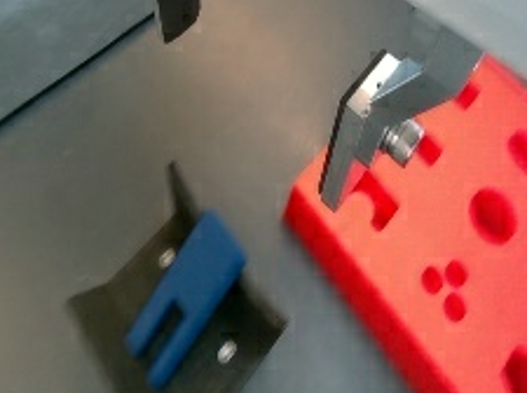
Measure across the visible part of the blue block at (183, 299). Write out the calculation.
Actual span ≈ 4.1 cm
Edges: (160, 285), (209, 316)
Span in the image = sqrt((209 - 160)^2 + (316 - 285)^2) = 58 px
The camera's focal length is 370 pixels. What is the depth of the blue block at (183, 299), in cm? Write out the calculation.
Depth = focal length * actual span / span in the image = 370 * 4.1 / 58 = 26.2 cm
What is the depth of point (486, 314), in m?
0.266
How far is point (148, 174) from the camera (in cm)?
35.0
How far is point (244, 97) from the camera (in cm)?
39.0
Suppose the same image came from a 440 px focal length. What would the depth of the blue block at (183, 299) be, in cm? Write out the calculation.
Depth = focal length * actual span / span in the image = 440 * 4.1 / 58 = 31.1 cm
